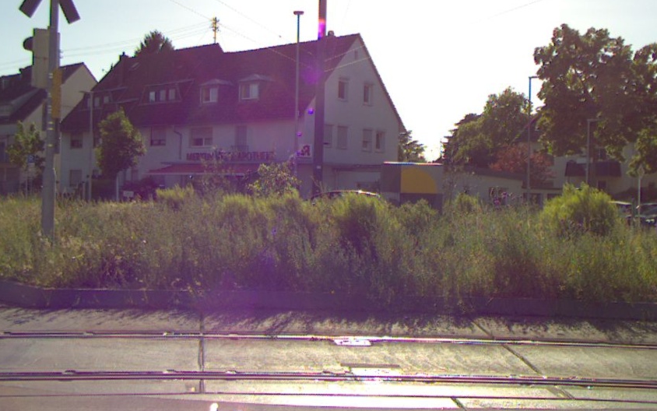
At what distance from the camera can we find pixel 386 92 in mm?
49512

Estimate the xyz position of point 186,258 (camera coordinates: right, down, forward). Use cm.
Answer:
(-179, 63, 957)

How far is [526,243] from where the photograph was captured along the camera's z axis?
9861 mm

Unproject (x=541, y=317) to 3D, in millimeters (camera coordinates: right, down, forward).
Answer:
(2265, 1153, 8384)

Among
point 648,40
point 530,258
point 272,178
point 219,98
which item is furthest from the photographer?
point 219,98

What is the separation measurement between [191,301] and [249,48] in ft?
148

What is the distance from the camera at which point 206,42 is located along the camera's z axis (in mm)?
56032

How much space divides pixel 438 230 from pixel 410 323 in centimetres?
302

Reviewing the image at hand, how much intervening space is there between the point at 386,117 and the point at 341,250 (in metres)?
40.7

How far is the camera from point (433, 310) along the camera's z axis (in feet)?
28.6

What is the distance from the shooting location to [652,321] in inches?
336

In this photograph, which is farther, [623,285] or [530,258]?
[530,258]

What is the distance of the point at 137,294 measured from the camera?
846 centimetres

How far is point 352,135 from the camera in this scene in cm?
4689

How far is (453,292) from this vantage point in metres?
8.95

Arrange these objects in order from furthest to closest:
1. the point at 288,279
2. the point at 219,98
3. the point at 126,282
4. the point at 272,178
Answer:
the point at 219,98 > the point at 272,178 > the point at 288,279 > the point at 126,282

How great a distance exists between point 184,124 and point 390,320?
143 ft

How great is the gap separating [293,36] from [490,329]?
43.9m

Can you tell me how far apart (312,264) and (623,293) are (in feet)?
12.0

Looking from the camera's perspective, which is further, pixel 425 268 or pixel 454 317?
pixel 425 268

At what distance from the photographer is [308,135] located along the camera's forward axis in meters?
43.7

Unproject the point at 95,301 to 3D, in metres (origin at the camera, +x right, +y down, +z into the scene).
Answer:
(-2.57, 1.02, 8.32)

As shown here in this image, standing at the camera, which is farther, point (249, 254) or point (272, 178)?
point (272, 178)
